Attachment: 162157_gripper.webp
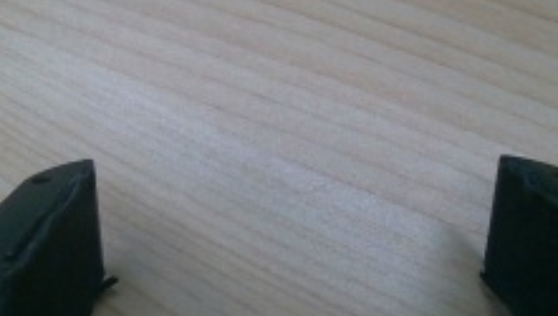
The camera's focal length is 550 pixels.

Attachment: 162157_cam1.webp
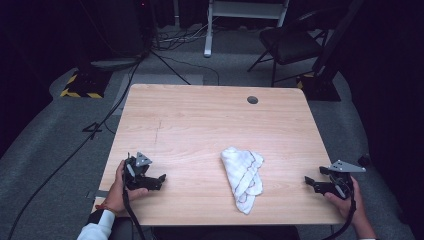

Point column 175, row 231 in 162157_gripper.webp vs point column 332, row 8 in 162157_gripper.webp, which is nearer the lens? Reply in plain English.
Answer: Point column 175, row 231 in 162157_gripper.webp, by the look of it.
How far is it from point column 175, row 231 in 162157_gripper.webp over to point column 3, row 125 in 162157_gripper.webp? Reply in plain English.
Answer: Approximately 47 millimetres.
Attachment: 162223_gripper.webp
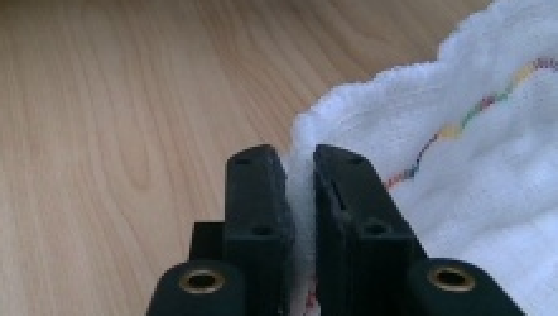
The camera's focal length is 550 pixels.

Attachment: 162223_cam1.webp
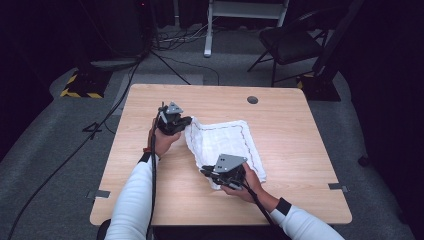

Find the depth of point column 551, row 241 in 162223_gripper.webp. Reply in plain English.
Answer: Approximately 201 millimetres.
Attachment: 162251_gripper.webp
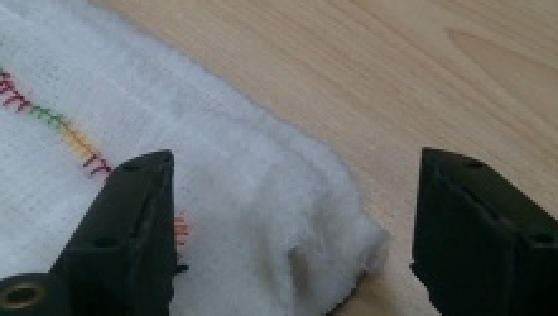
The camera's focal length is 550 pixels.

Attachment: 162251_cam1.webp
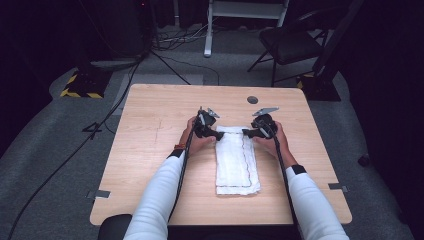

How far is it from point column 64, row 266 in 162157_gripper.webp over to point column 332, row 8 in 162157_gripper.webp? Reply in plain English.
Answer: My estimate is 94 millimetres.
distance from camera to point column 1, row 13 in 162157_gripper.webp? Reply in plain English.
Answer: Roughly 133 millimetres from the viewpoint.
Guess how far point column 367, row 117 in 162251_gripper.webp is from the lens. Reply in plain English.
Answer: Approximately 141 millimetres.
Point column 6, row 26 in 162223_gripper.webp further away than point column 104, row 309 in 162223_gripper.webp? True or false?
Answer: true
